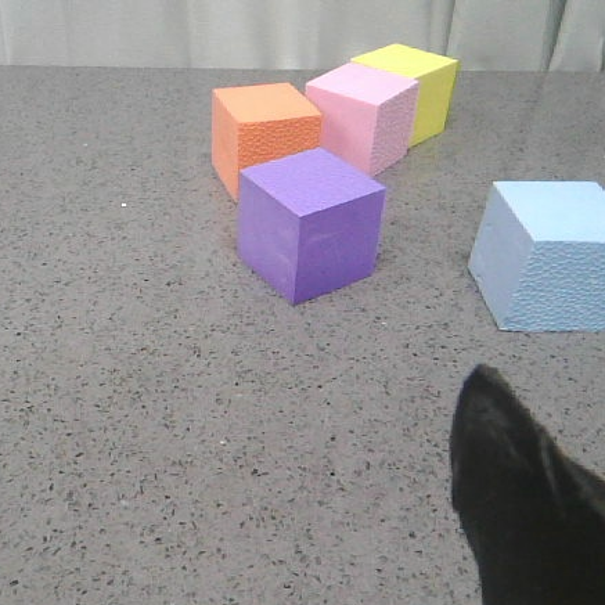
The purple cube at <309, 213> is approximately 8 cm in width.
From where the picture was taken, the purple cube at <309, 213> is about 35 cm away.
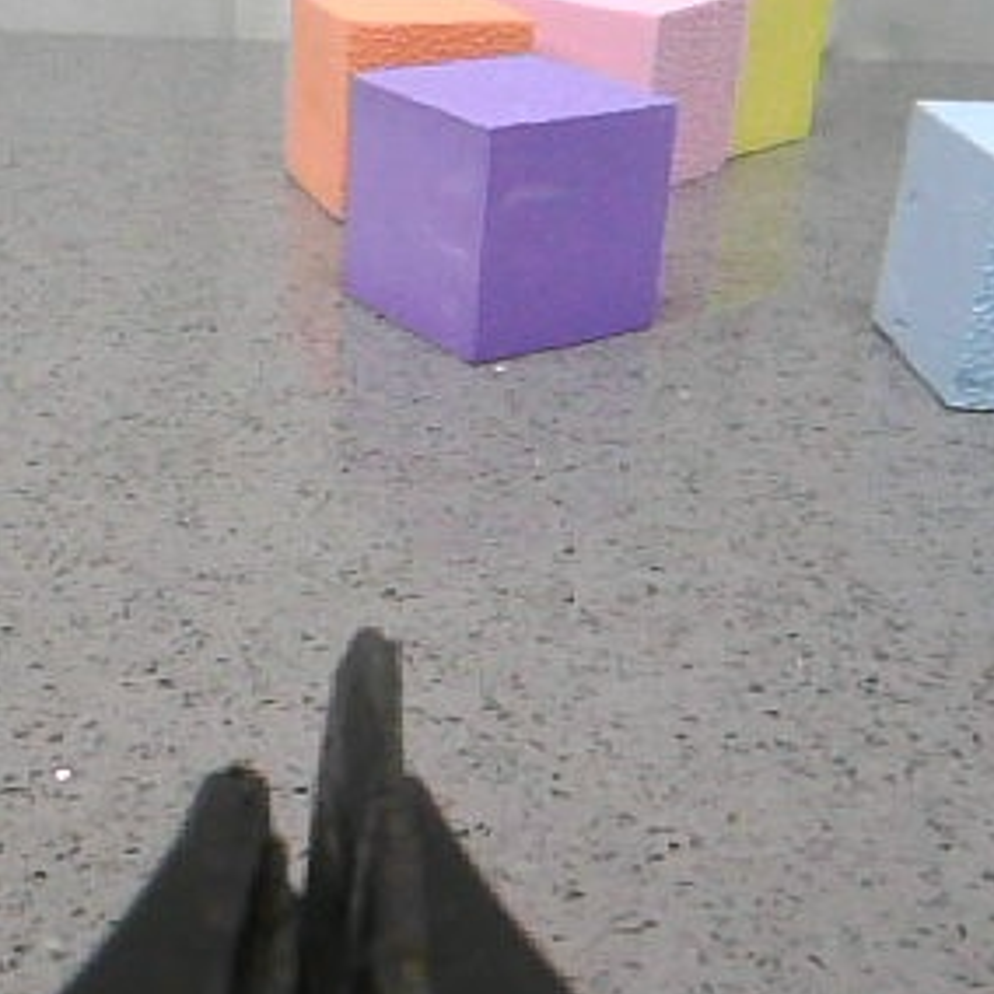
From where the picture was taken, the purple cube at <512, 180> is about 41 cm away.
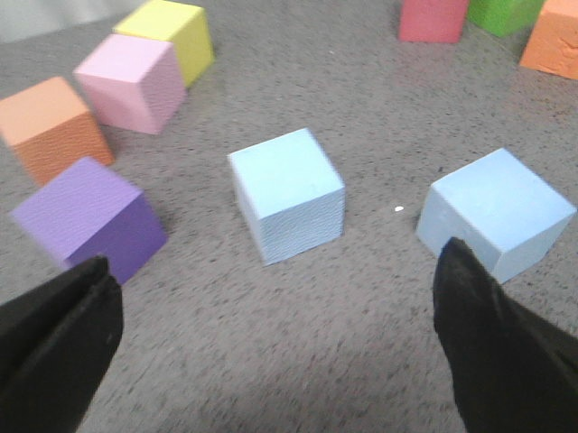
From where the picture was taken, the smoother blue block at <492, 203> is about 26 cm away.
